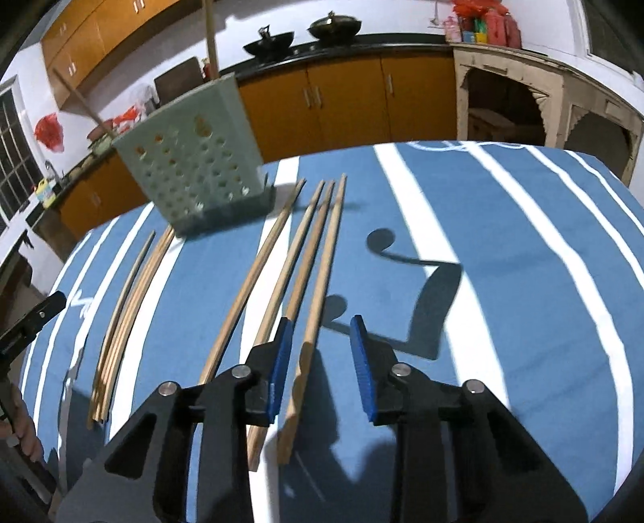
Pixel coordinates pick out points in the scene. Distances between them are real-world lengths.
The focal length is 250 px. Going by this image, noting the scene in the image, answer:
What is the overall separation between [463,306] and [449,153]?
230 mm

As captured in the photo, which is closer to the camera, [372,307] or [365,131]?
[372,307]

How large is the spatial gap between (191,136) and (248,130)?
0.198 ft

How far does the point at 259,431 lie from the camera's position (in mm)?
114

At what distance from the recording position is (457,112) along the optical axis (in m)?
1.066

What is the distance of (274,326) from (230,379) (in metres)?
0.093

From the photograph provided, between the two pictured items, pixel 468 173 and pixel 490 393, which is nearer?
pixel 490 393

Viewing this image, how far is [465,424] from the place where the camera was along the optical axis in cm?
5.4

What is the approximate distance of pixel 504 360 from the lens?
11.0 centimetres

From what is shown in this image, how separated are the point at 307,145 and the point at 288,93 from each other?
1.089 feet

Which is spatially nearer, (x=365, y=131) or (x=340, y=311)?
(x=340, y=311)

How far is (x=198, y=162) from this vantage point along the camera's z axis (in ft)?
0.656

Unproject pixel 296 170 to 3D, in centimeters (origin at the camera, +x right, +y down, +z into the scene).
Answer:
(-3.3, -11.8, 30.7)

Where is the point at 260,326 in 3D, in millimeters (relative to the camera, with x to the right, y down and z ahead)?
(-42, 45, 163)

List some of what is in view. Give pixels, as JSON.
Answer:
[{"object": "pale side table", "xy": [535, 89]}]

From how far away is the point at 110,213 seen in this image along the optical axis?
4.219 ft

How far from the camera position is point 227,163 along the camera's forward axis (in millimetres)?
207

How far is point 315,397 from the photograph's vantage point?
0.126m
